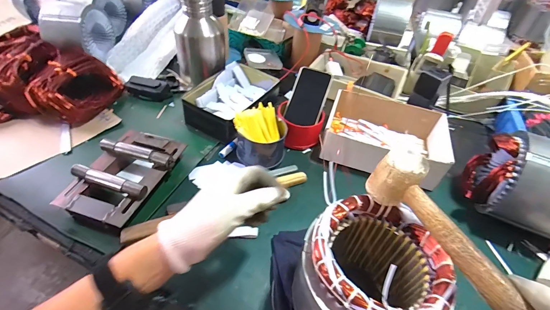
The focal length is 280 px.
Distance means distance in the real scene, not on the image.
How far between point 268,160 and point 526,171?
0.420 meters

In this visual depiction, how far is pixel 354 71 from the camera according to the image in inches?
33.39

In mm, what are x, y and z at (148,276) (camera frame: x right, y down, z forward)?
(-127, 121, 284)

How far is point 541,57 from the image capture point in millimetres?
758

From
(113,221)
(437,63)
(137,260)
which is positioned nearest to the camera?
(137,260)

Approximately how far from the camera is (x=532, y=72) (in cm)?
68.8

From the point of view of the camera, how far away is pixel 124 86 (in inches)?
28.43

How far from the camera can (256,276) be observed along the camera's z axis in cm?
43.0

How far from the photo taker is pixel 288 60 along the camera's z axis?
89.9 cm

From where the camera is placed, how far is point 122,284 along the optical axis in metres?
0.269

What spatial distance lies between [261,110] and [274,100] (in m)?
0.152

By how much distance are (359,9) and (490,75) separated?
0.609 meters

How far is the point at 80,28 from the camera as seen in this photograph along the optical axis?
71.0 centimetres

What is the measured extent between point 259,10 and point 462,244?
36.35 inches

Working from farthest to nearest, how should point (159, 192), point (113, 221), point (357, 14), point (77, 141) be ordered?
point (357, 14)
point (77, 141)
point (159, 192)
point (113, 221)

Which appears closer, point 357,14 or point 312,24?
point 312,24

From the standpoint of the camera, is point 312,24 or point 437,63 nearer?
point 437,63

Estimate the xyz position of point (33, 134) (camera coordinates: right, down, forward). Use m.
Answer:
(-0.544, -0.047, 0.638)

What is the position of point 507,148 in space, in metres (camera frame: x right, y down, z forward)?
(0.389, -0.011, 0.474)

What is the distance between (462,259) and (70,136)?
0.707 metres

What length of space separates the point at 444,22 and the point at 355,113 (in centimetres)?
47.8

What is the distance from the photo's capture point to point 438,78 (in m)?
0.652

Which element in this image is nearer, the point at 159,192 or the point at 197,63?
the point at 159,192
